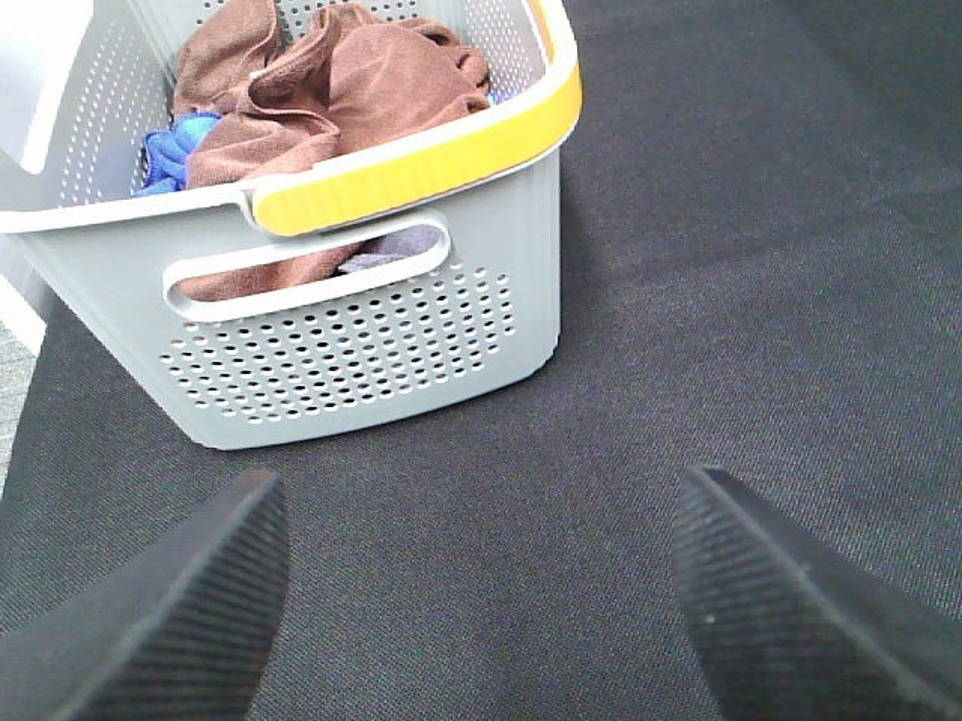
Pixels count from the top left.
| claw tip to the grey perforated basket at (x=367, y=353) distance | 0.258 m |
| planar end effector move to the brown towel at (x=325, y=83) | left: 0.092 m and up: 0.049 m |
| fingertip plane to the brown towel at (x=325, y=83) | 0.400 m |
